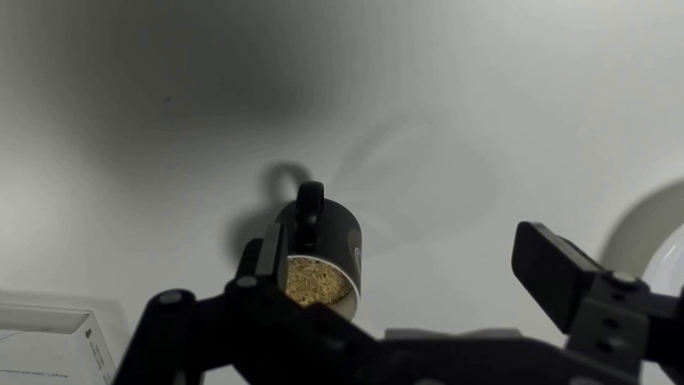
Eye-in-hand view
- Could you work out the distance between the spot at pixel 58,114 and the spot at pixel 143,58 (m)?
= 0.108
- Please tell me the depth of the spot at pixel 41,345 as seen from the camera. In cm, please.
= 47.5
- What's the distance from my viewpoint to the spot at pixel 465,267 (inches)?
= 16.2
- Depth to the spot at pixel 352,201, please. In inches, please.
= 15.2
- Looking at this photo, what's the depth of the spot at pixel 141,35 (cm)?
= 32.8
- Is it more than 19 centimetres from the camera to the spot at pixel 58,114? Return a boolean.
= true
